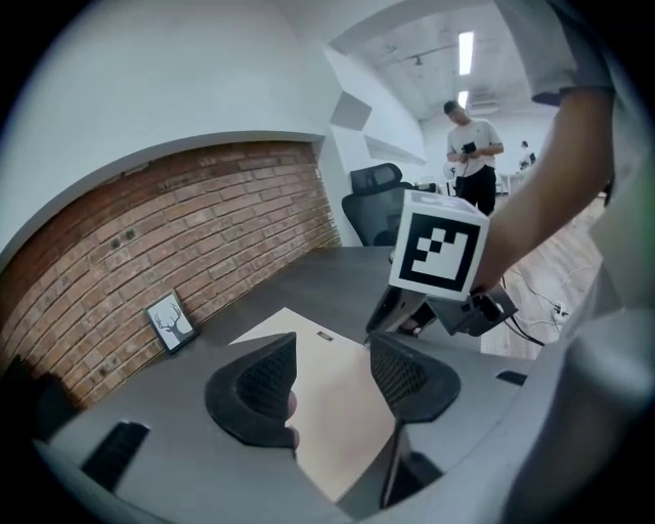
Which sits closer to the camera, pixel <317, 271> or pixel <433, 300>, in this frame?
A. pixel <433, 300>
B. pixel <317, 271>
A
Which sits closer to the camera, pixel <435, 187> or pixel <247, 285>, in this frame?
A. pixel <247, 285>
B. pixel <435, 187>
A
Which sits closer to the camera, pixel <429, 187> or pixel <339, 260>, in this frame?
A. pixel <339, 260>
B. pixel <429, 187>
A
